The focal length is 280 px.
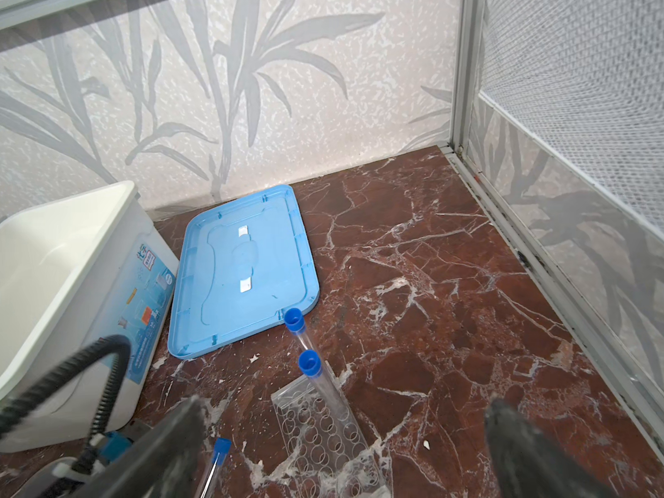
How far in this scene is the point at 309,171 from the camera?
70.3cm

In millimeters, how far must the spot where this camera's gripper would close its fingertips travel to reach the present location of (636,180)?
253

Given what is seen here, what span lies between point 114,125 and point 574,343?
85.8 cm

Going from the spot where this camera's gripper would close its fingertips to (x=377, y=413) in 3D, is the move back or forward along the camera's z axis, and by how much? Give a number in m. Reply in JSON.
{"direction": "forward", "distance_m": 0.228}

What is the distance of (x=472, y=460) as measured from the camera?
0.901ft

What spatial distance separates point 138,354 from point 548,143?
0.545m

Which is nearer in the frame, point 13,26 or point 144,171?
point 13,26

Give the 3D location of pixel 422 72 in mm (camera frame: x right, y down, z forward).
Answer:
(188, -343, 579)

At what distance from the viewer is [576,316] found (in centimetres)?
35.9

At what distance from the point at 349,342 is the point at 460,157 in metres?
0.505

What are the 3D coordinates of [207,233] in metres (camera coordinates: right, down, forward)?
(-0.264, -0.031, 0.608)

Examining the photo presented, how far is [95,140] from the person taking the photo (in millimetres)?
613

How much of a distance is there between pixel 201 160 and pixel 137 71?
0.602 feet

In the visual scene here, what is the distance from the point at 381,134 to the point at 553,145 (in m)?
0.459

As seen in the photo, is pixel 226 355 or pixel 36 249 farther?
pixel 36 249

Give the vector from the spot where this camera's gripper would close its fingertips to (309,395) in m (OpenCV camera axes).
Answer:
(-0.030, 0.121, 0.258)

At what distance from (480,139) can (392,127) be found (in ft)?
0.630

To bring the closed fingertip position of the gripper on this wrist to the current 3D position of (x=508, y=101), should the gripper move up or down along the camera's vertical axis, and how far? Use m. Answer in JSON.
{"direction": "up", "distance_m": 0.201}

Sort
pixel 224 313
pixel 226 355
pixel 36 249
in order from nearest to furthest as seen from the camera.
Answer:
pixel 226 355, pixel 224 313, pixel 36 249

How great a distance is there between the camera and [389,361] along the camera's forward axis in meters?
0.356

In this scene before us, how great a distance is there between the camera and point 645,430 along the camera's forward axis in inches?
10.64

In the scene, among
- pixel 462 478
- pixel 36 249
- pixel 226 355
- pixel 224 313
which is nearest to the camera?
pixel 462 478

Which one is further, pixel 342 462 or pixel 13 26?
pixel 13 26

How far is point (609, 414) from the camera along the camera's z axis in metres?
0.271

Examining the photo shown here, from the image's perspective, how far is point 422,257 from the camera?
449 mm

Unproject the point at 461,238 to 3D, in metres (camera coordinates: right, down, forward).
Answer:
(0.212, -0.015, 0.453)

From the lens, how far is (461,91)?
1.908 ft
